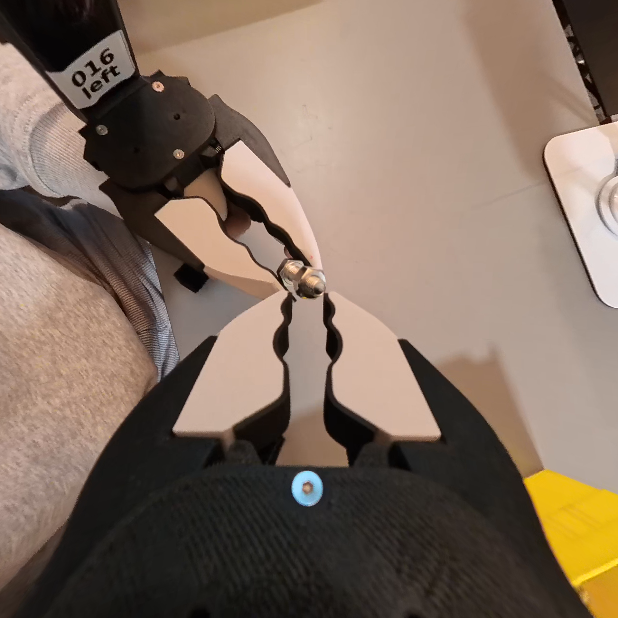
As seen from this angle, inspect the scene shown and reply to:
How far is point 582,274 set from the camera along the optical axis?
31.8cm

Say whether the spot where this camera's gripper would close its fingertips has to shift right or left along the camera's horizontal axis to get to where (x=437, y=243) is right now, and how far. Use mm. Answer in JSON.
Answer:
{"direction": "right", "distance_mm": 150}

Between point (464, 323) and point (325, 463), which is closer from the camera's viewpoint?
point (325, 463)

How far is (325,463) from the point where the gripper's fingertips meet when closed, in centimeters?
20.3

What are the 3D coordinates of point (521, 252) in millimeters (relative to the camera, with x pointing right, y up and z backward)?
(256, 68, -312)

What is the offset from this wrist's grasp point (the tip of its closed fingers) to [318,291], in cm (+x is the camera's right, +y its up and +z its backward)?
(0.6, 0.3, 0.4)

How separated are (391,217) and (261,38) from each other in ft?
0.854

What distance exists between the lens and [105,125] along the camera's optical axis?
0.475ft

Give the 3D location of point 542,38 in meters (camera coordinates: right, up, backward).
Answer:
(0.311, 0.362, -0.346)

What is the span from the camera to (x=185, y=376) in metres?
0.079

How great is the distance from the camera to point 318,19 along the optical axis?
1.031 ft

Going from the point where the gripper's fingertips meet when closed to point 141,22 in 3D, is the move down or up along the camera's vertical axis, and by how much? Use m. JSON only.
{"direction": "up", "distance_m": 0.313}

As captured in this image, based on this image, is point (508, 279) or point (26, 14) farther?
point (508, 279)

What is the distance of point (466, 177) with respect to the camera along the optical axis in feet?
1.033

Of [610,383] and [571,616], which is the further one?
[610,383]

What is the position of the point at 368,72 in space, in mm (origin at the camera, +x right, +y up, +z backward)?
(73, 287, -315)

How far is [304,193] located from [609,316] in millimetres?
396

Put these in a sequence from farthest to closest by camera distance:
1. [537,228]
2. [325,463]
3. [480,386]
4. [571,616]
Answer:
[537,228] → [480,386] → [325,463] → [571,616]

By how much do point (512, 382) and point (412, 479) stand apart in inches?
12.74

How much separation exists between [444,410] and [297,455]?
0.231 meters

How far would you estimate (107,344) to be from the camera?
9.78 inches

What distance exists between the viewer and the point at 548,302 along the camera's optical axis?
0.309 metres

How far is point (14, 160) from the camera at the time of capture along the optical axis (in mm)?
199

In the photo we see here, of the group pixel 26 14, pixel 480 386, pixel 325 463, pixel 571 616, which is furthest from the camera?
pixel 480 386

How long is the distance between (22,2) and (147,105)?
0.211ft

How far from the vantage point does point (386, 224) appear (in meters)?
0.298

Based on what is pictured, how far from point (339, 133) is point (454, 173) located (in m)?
0.147
